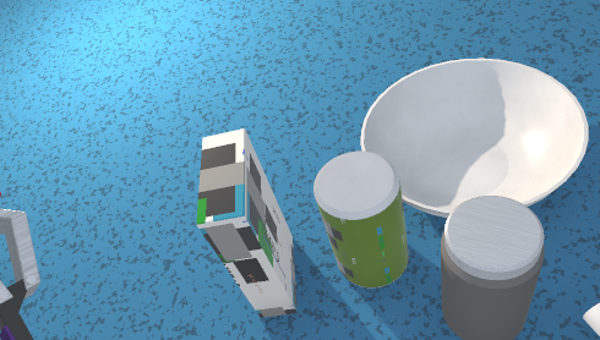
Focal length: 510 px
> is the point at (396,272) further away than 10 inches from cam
Yep
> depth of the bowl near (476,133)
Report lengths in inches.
It's 21.8 inches away.
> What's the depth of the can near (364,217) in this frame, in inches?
Depth: 15.0 inches.
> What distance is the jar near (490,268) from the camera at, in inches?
It's roughly 12.9 inches from the lens.
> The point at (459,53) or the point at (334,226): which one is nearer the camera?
Closer: the point at (334,226)
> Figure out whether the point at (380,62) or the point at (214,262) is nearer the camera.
the point at (214,262)
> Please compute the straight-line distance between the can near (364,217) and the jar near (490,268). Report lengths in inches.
Approximately 3.6 inches.
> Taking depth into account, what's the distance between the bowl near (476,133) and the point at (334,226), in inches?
It comes to 9.0 inches.
